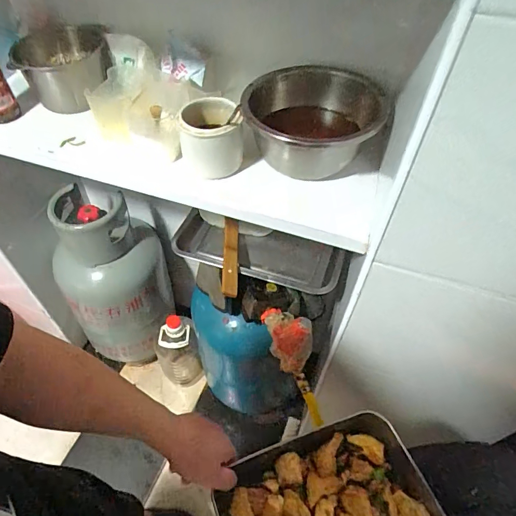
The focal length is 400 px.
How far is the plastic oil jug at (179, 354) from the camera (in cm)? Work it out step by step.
Edges: (170, 314), (185, 386)
Physical size: about 23.5 cm
Apparent size = sqrt((185 - 170)^2 + (386 - 314)^2) = 74 px
Depth = focal length * physical size / apparent size = 400 * 23.5 / 74 = 127.0 cm
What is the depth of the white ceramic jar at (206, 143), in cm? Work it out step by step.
Edges: (210, 96), (210, 179)
Physical size: about 13.4 cm
Apparent size = 179 - 96 = 83 px
Depth = focal length * physical size / apparent size = 400 * 13.4 / 83 = 64.6 cm
